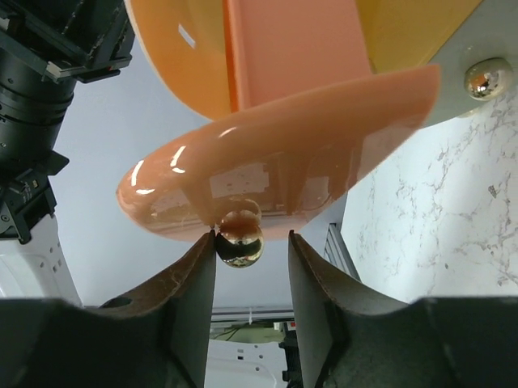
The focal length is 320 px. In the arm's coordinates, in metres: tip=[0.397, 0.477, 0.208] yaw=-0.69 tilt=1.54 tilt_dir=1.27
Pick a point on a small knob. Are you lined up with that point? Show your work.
Small knob: at (488, 80)
Spot straight below the gripper: (253, 238)
Error right in the picture ≈ 0.013 m
Error up in the picture ≈ 0.088 m
Picture right, in the arm's axes = (cos(yaw), sin(yaw)) = (cos(-0.69), sin(-0.69)) = (0.771, -0.637)
Picture up, in the arm's axes = (-sin(yaw), cos(yaw)) = (0.637, 0.771)
Move = error right · picture right + error up · picture up = 0.013 · (0.771, -0.637) + 0.088 · (0.637, 0.771) = (0.066, 0.060) m
Goal = tip + move = (0.397, 0.477) + (0.066, 0.060) = (0.463, 0.537) m
Length of the move = √(0.066² + 0.060²) = 0.089 m
Lined up (within 0.02 m)? 0.089 ≥ 0.02, so no
